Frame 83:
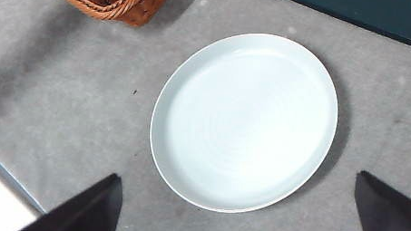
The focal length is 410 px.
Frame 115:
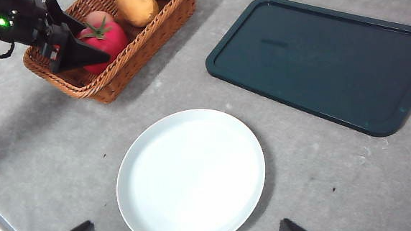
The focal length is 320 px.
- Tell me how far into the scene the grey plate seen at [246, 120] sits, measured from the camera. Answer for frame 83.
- 398 mm from the camera.
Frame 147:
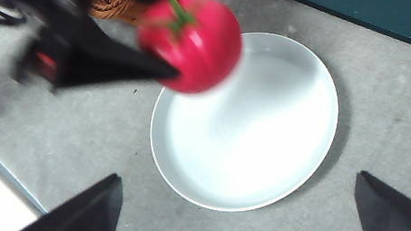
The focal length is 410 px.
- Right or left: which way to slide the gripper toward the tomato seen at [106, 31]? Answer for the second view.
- I'd say left.
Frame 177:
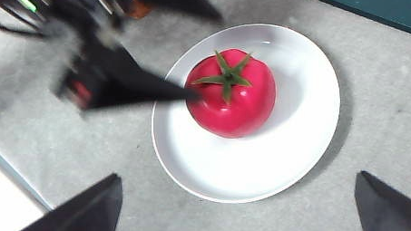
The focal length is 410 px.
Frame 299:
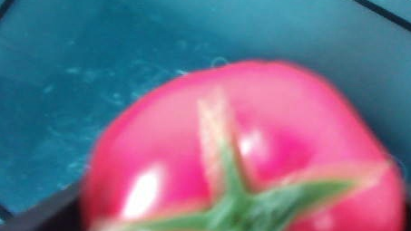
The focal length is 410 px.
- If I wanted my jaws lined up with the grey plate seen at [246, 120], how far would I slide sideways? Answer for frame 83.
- Just about 7 mm right.
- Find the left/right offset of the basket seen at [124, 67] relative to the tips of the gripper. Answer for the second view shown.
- My estimate is 92 mm left.
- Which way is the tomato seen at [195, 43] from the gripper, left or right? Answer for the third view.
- My answer: left.
